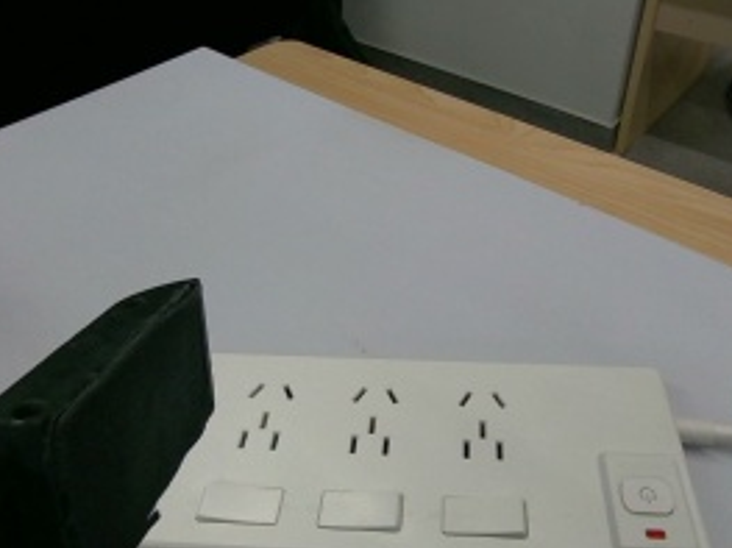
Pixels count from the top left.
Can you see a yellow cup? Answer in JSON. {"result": false}
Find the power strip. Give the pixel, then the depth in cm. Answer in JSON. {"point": [418, 474], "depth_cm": 22.5}
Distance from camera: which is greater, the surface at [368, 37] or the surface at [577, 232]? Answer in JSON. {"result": "surface at [368, 37]"}
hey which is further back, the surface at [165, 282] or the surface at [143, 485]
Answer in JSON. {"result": "surface at [165, 282]"}
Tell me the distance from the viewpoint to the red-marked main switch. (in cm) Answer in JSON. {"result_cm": 20.5}
